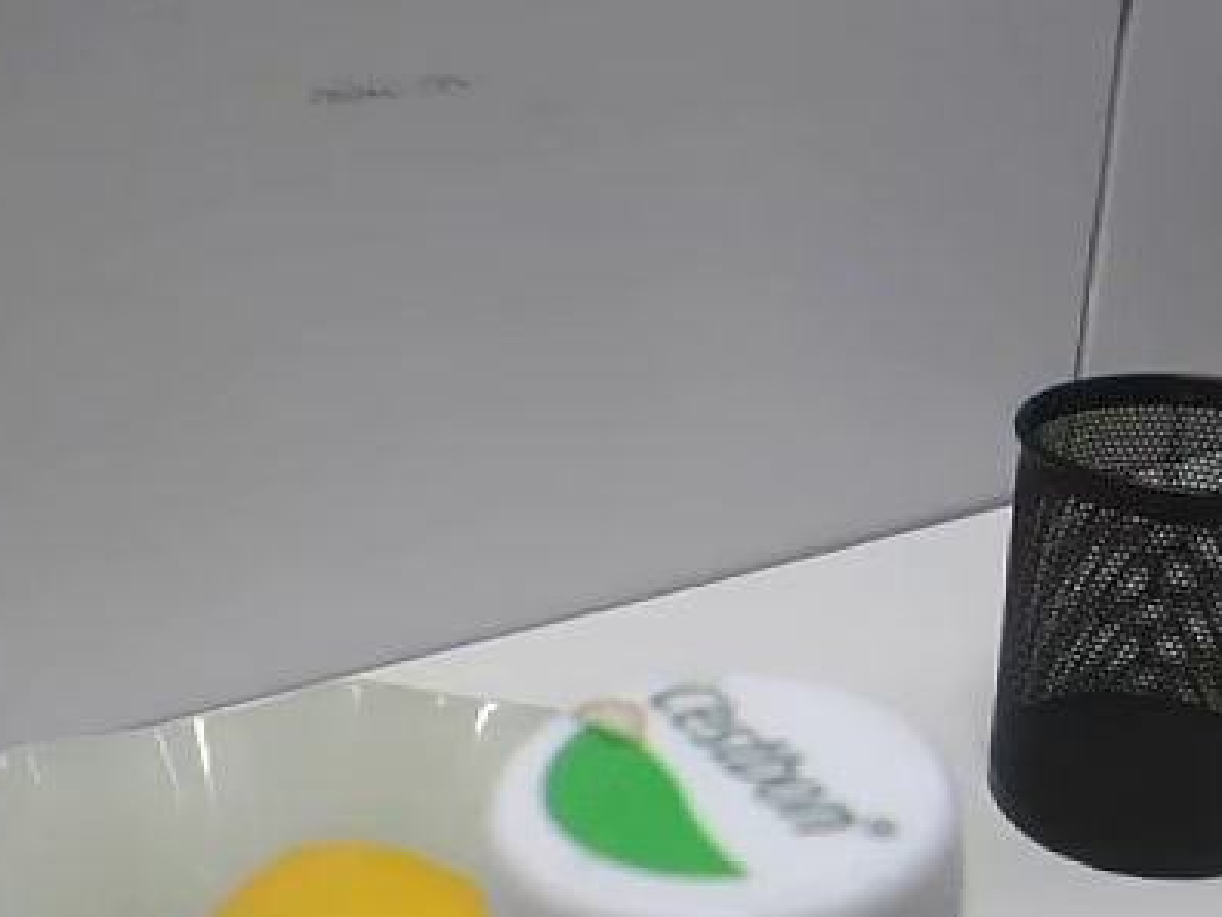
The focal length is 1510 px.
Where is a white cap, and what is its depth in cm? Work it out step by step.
Position in the image: (720, 881)
Edges: (492, 909), (958, 909)
Size in pixels = 958 - 492 = 466 px
Real size ≈ 2.9 cm
Distance from the camera = focal length * real size / size in pixels = 1510 * 2.9 / 466 = 9.4 cm
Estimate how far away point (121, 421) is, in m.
0.39
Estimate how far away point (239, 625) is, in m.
0.43
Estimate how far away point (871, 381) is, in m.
0.51
